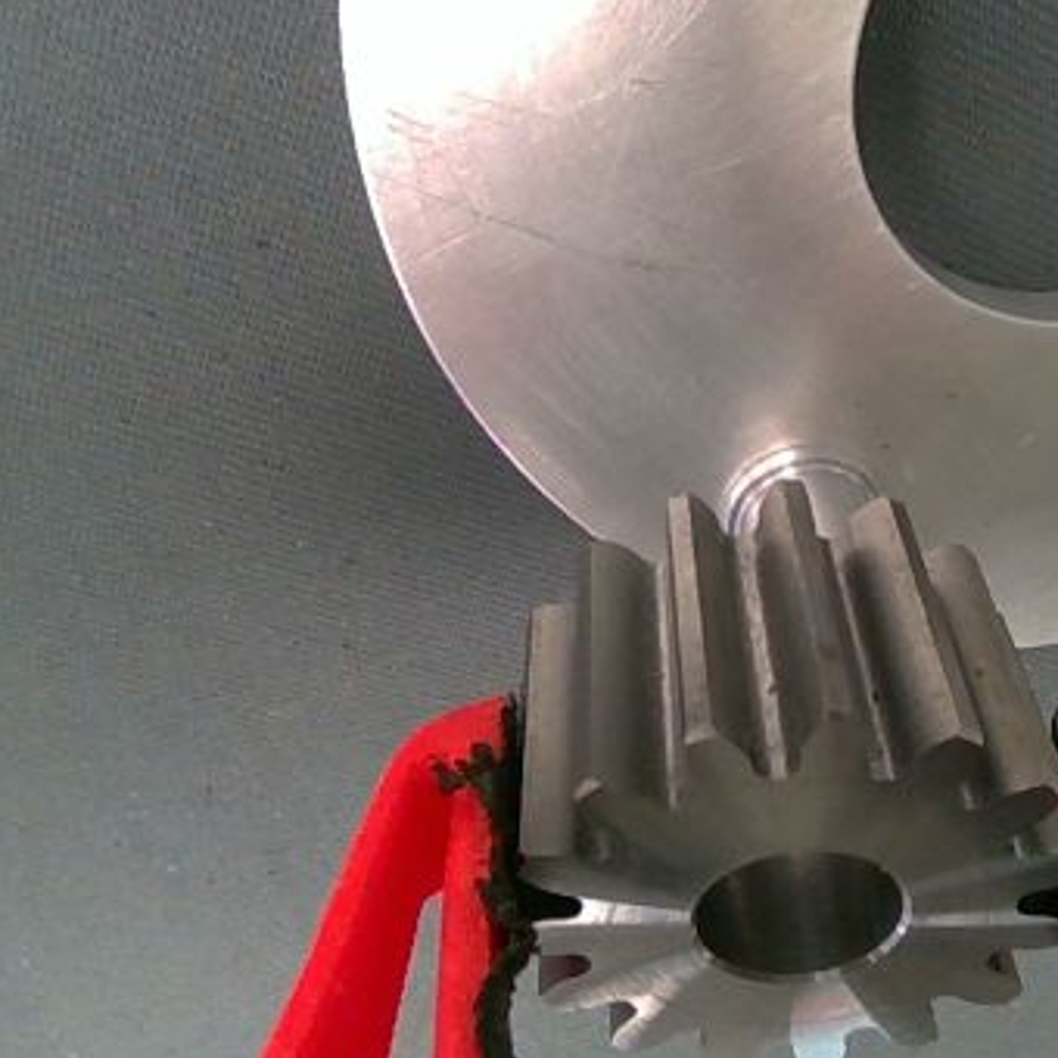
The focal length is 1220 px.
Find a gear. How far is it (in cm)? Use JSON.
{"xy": [798, 791], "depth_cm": 7.8}
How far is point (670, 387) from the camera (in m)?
0.123
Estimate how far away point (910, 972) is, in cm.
8.9
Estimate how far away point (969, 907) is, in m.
0.086
